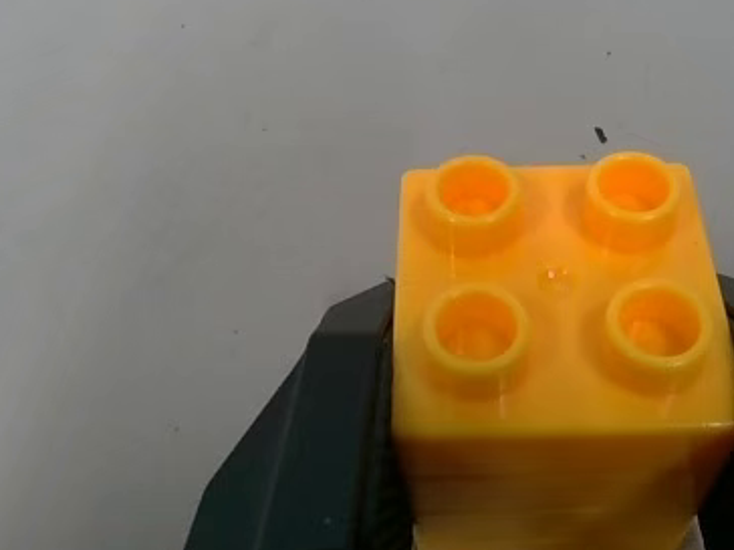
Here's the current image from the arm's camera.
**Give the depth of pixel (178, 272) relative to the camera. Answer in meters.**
That's 0.128 m.

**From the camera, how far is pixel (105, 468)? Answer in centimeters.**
Around 10.9 cm.

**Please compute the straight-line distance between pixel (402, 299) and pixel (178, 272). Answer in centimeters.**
Best guess: 5.8 cm.

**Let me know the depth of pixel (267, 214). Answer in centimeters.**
Depth: 13.4 cm.

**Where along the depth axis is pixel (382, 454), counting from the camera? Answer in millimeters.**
It's roughly 67 mm from the lens.

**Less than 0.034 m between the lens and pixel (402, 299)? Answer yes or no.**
no

